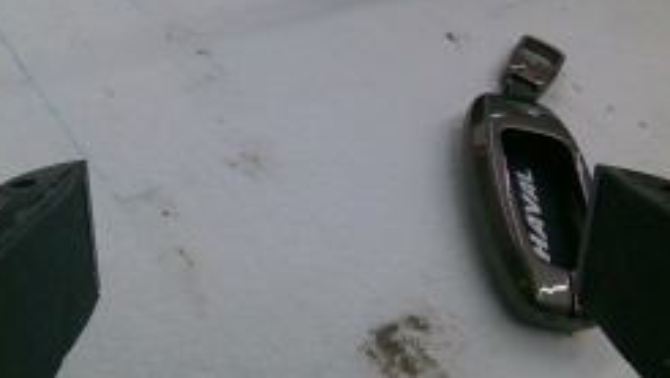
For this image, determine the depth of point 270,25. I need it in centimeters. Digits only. 23.8
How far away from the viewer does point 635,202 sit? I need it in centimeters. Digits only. 9.1
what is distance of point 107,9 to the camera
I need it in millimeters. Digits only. 218
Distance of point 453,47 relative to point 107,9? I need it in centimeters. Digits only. 14.6
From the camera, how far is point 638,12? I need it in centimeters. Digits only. 33.4
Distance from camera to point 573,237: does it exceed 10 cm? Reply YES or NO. YES
